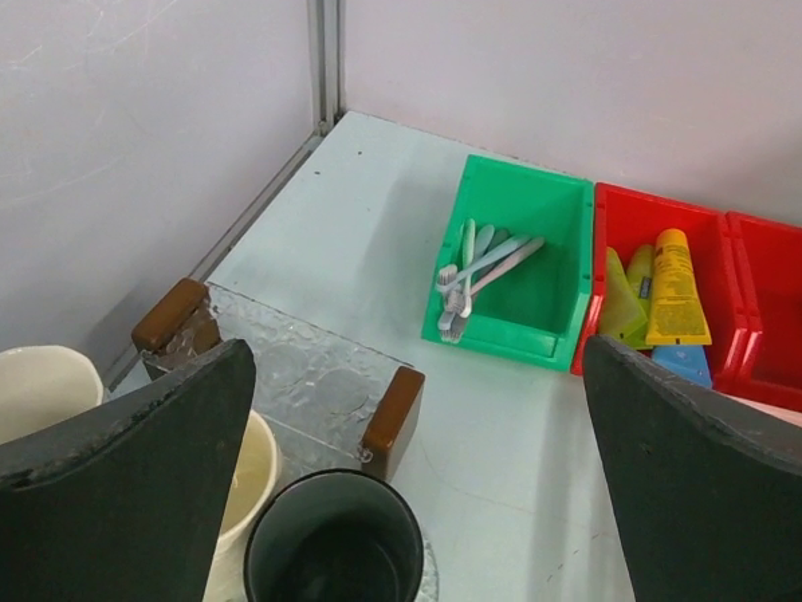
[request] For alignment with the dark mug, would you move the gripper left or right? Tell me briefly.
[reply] Left for the dark mug.
